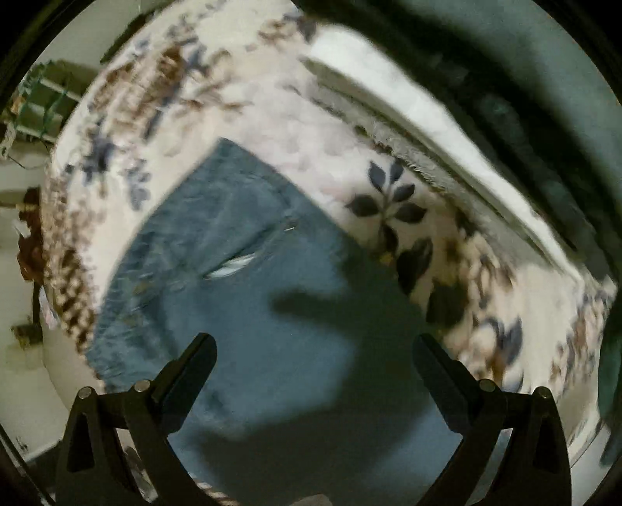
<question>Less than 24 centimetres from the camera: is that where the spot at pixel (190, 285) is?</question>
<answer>yes</answer>
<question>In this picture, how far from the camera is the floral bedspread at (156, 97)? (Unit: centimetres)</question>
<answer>18.7 centimetres</answer>
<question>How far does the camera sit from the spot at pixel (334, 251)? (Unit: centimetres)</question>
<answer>18.7 centimetres</answer>
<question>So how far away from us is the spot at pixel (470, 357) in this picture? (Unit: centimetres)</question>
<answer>18.3 centimetres</answer>
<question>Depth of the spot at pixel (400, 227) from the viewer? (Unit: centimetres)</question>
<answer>18.3 centimetres</answer>
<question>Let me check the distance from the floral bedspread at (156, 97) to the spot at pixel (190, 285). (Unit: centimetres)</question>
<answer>23.2 centimetres</answer>
